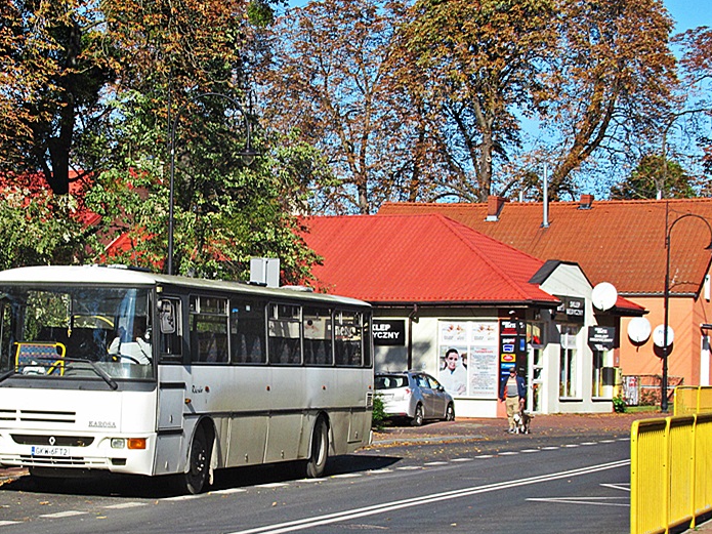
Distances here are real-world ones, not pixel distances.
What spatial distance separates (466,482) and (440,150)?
131ft

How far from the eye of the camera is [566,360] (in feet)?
175

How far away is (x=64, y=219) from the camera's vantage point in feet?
89.1

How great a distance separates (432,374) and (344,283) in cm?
527

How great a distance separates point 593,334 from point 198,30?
27.1 meters

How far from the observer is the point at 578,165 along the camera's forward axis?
6346cm

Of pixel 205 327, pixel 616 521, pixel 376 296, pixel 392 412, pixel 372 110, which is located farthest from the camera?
pixel 372 110

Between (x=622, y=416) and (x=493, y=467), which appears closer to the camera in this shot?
(x=493, y=467)

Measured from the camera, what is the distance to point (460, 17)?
57900 millimetres

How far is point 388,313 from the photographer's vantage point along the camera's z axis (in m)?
50.1

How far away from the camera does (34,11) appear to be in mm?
28862

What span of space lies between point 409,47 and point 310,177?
23.2 meters

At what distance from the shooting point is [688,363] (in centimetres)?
6438

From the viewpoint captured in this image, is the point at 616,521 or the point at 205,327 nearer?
the point at 616,521

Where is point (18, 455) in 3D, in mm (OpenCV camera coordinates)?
(-4419, 2470, 18427)

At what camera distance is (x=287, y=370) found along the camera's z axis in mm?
22676

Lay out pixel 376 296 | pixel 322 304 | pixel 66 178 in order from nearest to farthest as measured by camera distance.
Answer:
pixel 322 304
pixel 66 178
pixel 376 296

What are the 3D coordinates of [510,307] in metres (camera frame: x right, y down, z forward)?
(5.16, 1.38, 47.98)

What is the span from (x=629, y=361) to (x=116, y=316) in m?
49.0

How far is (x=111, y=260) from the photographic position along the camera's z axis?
1292 inches

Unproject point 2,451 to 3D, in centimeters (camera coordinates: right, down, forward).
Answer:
(-465, 242, 1846)

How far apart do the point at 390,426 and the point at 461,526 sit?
26.1 metres

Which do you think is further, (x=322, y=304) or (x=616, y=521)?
(x=322, y=304)
